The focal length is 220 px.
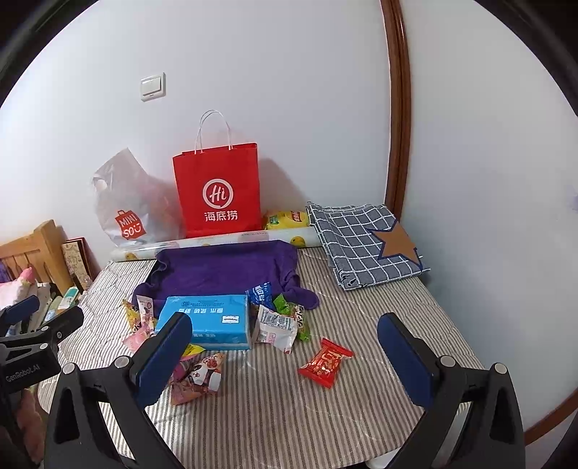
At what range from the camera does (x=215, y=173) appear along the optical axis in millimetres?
529

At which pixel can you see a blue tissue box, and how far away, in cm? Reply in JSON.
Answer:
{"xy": [205, 320], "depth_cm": 32.1}

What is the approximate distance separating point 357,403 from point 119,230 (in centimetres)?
72.0

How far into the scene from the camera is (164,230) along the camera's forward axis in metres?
0.574

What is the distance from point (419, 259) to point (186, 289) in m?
0.579

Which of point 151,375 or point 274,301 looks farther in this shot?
point 274,301

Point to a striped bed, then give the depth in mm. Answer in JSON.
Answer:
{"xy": [361, 415], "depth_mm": 234}

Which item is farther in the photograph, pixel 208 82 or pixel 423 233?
pixel 423 233

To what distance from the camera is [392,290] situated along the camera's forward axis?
0.462m

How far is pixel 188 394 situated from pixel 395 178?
0.820 metres

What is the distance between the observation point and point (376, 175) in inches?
27.95

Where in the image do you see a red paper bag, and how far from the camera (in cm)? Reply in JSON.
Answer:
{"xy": [218, 188], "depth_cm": 55.2}

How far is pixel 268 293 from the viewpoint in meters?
0.381

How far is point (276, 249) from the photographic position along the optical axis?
0.564 meters

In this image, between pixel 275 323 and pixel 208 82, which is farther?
pixel 208 82

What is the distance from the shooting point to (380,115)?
599 mm

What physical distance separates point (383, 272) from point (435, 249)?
0.237m

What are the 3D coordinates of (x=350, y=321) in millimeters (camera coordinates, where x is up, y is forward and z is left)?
(-134, 393, -122)

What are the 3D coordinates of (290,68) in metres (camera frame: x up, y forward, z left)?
(0.551, 0.500, -0.016)

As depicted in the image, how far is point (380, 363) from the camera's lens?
0.309 metres

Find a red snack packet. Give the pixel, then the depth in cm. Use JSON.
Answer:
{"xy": [325, 362], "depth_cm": 29.5}
